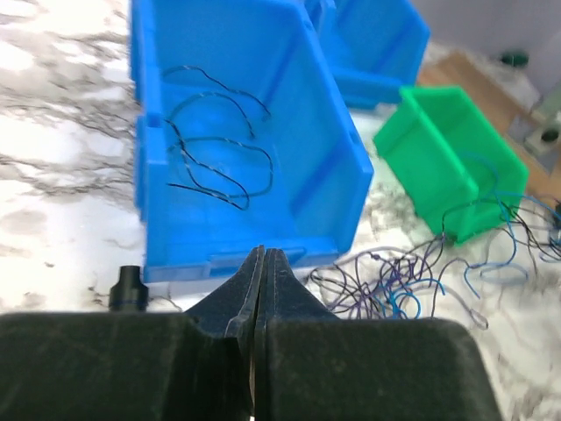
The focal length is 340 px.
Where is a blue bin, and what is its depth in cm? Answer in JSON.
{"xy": [258, 47], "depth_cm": 34.8}
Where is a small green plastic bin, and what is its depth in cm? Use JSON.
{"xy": [450, 160], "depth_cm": 35.3}
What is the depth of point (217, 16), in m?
0.310
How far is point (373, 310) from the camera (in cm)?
31.9
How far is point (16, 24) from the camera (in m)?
0.332
